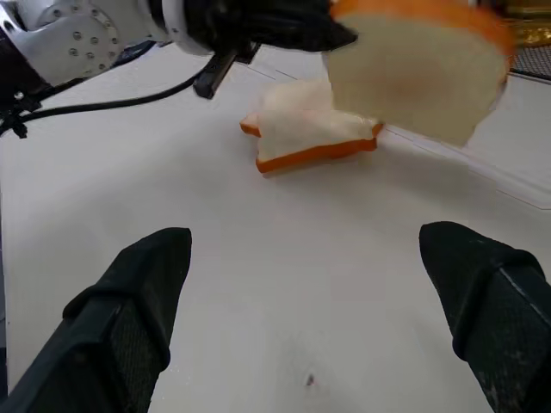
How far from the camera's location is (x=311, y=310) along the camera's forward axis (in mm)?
218

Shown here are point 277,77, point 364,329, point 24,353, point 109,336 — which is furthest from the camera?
point 277,77

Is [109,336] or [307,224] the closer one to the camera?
[109,336]

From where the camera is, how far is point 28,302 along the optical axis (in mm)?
275

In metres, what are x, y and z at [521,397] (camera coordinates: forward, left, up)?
(0.062, -0.046, -0.035)

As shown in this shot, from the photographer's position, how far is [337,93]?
0.283m

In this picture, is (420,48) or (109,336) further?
(420,48)

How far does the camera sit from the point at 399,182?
0.288 metres

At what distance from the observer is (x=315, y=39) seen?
212 millimetres

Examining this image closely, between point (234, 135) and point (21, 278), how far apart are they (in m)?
0.246

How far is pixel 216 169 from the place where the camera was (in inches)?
13.75

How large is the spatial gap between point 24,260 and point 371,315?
1.006ft

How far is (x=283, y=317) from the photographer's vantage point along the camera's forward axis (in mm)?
217

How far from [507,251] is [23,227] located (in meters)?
0.408

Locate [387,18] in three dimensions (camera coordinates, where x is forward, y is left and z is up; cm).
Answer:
(19.7, -6.8, 11.0)

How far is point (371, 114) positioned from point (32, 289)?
32.2 centimetres

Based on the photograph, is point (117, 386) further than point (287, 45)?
No

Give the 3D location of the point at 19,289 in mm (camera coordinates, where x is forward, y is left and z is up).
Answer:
(287, 216, -70)

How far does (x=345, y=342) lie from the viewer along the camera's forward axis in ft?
0.660

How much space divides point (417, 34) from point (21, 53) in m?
0.257

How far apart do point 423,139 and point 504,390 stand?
29.1 centimetres

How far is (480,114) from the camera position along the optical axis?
231 mm

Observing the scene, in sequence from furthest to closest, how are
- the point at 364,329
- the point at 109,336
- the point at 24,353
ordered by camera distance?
the point at 24,353
the point at 364,329
the point at 109,336
